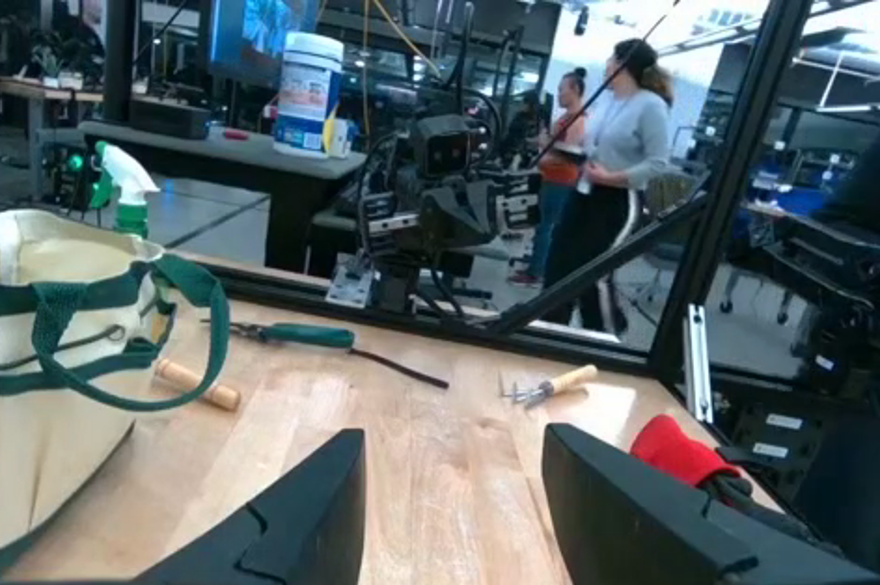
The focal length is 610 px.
Would at least one of these be false in the camera view: 'the wooden handle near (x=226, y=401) is right of the gripper', 'the gripper is left of the wooden handle'?
yes

If the wooden handle is the target, is a leftward correction in the camera view the wrong move?
no

